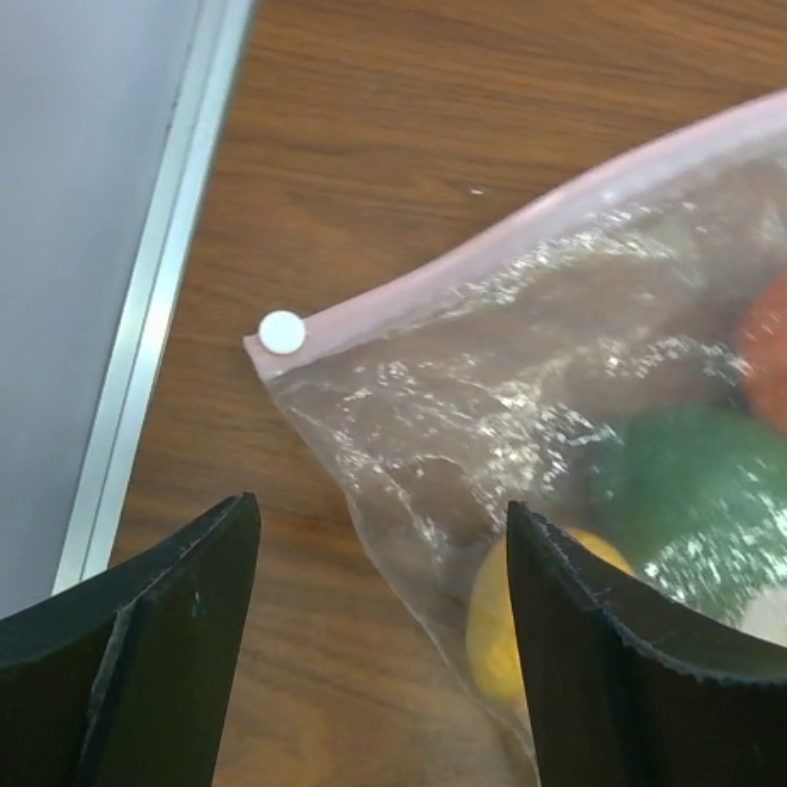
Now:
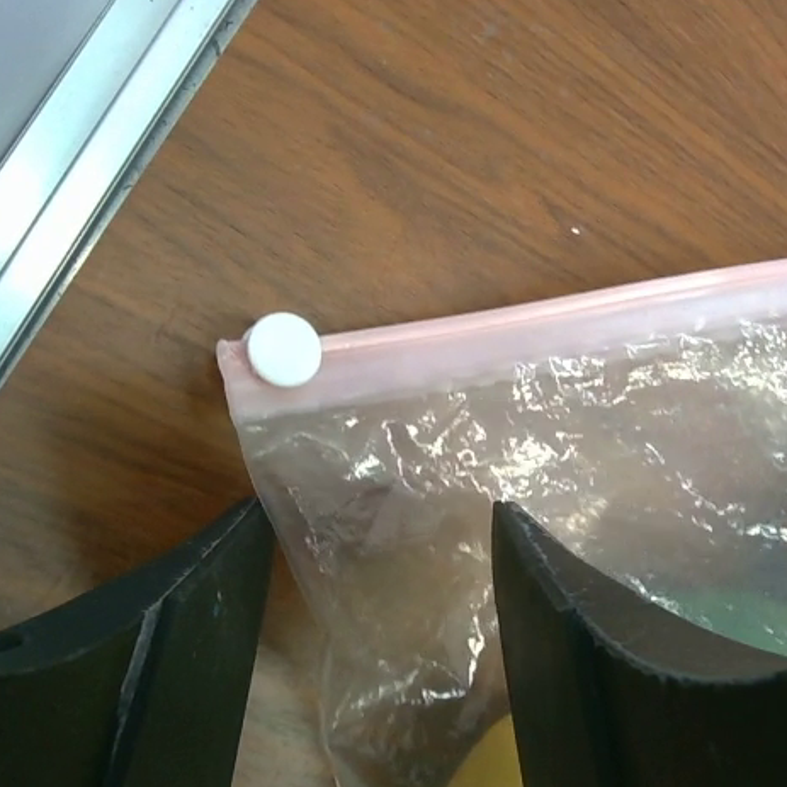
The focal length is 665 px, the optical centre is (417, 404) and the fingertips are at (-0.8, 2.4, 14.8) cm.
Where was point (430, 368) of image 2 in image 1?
[384, 314]
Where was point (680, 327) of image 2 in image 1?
[576, 224]
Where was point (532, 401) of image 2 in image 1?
[458, 315]
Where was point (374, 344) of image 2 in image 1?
[342, 312]
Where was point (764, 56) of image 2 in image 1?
[600, 4]
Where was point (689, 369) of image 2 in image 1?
[597, 251]
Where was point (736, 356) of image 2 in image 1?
[634, 231]
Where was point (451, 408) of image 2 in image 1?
[402, 337]
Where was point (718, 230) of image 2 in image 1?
[599, 147]
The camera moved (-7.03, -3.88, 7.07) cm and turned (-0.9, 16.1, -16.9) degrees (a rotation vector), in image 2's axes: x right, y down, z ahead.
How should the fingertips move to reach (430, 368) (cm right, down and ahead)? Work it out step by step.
In image 1: (384, 314)
Lens distortion: small
Without the rotation = (384, 314) rotated by (0.9, -16.1, 16.9) degrees = (223, 264)
Parallax in x = 223 - 430 = -207 px
Pixels from centre = 223 - 417 = -194 px
Depth = (focal length * move right - pixels from centre * move ahead) / parallax = (665 * (-7.03) - (-194) * 7.07) / (-207) = (-4674.95 - (-1371.58)) / (-207) = -3303.37 / (-207) = 16.0 cm
Right of the camera = (x - centre x) * depth / focal length = (430 - 417) * 16.0 / 665 = 0.3 cm
Down from the camera = (y - centre y) * depth / focal length = (368 - 404) * 16.0 / 665 = -0.9 cm
Offset = (right, down, depth) - fingertips = (0.3, -0.9, 16.0) - (-0.8, 2.4, 14.8) = (1.1, -3.3, 1.2) cm
Between the fingers? no
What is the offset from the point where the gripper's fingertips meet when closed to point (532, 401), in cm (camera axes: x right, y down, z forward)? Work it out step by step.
In image 1: (458, 315)
Lens distortion: small
Without the rotation = (458, 315) rotated by (0.9, -16.1, 16.9) degrees = (298, 291)
Parallax in x = 298 - 532 = -234 px
Pixels from centre = 298 - 417 = -119 px
Depth = (focal length * move right - pixels from centre * move ahead) / parallax = (665 * (-7.03) - (-119) * 7.07) / (-234) = (-4674.95 - (-841.33)) / (-234) = -3833.62 / (-234) = 16.4 cm
Right of the camera = (x - centre x) * depth / focal length = (532 - 417) * 16.4 / 665 = 2.8 cm
Down from the camera = (y - centre y) * depth / focal length = (401 - 404) * 16.4 / 665 = -0.1 cm
Offset = (right, down, depth) - fingertips = (2.8, -0.1, 16.4) - (-0.8, 2.4, 14.8) = (3.6, -2.5, 1.6) cm
Between the fingers? no
